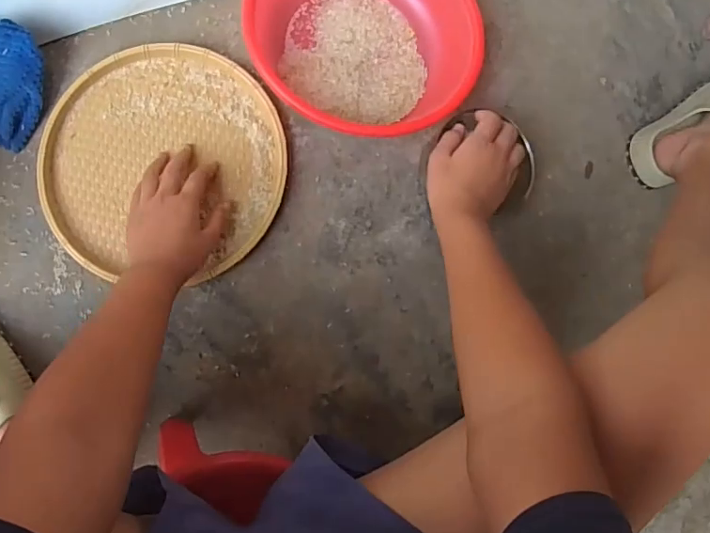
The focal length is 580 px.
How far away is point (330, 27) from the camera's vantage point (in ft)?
2.099

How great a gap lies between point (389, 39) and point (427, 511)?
0.525 meters

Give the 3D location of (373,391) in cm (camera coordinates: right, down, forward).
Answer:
(2.1, 14.2, 65.0)

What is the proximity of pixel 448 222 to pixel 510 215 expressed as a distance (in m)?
0.206

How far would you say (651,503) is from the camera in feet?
1.126

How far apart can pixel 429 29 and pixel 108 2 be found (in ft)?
1.223

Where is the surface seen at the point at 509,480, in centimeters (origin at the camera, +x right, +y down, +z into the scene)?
(9.3, 12.5, 31.8)

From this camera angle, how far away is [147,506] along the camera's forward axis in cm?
35.6

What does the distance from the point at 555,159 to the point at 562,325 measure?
0.214 meters

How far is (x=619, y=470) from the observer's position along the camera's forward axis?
0.336 meters

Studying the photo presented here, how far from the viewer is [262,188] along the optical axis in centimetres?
61.3

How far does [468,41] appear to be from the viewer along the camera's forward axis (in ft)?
1.986

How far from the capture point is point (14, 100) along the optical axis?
1.731 feet

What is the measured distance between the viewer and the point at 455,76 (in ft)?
2.046

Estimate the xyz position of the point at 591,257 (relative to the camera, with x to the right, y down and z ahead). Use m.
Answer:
(0.307, -0.014, 0.708)

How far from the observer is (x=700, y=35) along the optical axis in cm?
78.2

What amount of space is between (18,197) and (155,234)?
220 mm
